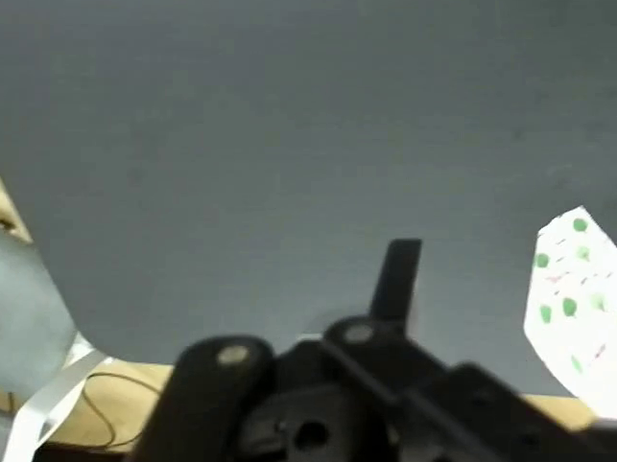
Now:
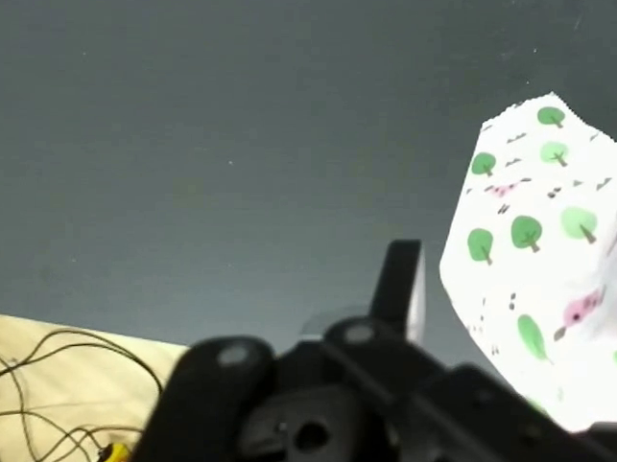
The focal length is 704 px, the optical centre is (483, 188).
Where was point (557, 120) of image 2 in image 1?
[584, 228]
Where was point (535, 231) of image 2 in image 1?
[574, 307]
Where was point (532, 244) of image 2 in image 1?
[573, 315]
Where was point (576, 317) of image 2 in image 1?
[598, 356]
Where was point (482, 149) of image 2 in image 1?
[540, 250]
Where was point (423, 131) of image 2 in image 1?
[502, 222]
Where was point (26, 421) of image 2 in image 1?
hidden
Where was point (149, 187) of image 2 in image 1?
[321, 276]
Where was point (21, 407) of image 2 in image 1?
hidden
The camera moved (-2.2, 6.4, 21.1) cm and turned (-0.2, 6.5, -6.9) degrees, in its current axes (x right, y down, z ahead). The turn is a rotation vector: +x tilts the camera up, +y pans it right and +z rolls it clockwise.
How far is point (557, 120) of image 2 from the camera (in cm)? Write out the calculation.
In image 1: (584, 228)
Lens distortion: small
Without the rotation = (584, 228) rotated by (0.2, -6.5, 6.9) degrees = (498, 232)
Disparity in y = 232 - 120 = 112 px
Pixels from centre = 232 - 188 = 44 px
Depth = (focal length * move down - pixels from centre * move ahead) / disparity = (704 * 6.4 - 44 * 21.1) / 112 = (4505.6 - 928.4) / 112 = 3577.2 / 112 = 31.9 cm
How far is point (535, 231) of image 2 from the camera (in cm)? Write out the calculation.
In image 1: (574, 307)
Lens distortion: small
Without the rotation = (574, 307) rotated by (0.2, -6.5, 6.9) degrees = (479, 309)
Disparity in y = 309 - 231 = 78 px
Pixels from centre = 309 - 188 = 121 px
Depth = (focal length * move down - pixels from centre * move ahead) / disparity = (704 * 6.4 - 121 * 21.1) / 78 = (4505.6 - 2553.1) / 78 = 1952.5 / 78 = 25.0 cm
